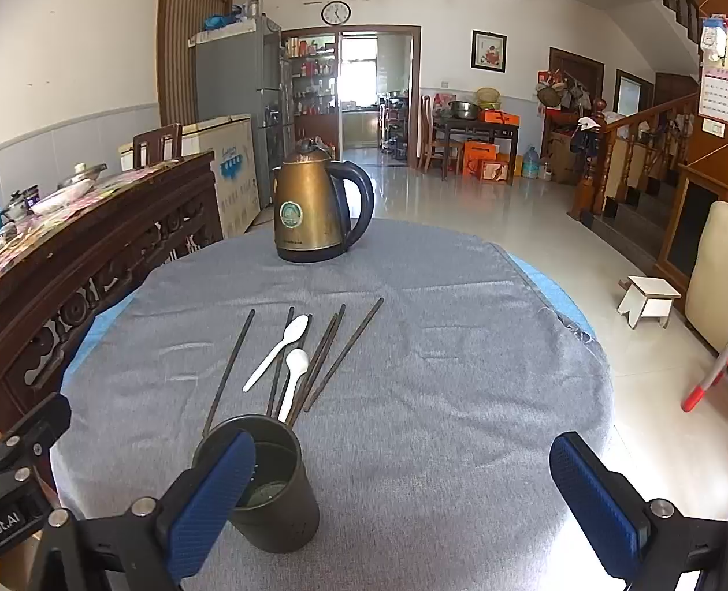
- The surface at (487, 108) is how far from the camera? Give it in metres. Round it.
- I'd estimate 3.91 metres.
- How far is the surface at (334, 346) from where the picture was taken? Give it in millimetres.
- It's 475 millimetres away.
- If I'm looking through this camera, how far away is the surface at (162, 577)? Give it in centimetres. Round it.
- That's 4 centimetres.
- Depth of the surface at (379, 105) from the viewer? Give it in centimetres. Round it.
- Estimated at 452 centimetres.
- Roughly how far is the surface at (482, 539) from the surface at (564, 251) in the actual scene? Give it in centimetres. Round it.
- Around 248 centimetres, point to point.
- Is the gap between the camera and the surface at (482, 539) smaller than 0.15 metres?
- Nope
